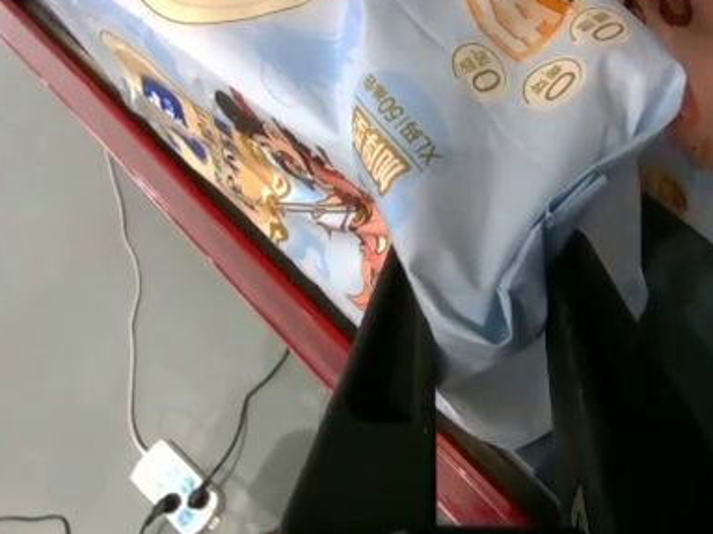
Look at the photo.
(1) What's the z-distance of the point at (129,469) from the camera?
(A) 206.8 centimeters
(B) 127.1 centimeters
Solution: B
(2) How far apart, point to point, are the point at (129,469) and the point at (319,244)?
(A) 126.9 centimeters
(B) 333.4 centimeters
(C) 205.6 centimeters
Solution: A
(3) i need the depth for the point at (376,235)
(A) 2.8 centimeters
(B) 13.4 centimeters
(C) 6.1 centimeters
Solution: B
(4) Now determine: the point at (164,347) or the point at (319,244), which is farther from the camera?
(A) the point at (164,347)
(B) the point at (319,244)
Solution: A
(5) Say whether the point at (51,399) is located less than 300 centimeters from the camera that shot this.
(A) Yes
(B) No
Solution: A
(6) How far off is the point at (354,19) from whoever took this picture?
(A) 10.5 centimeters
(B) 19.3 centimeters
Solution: A
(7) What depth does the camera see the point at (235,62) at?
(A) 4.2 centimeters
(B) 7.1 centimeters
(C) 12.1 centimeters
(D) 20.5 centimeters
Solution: C
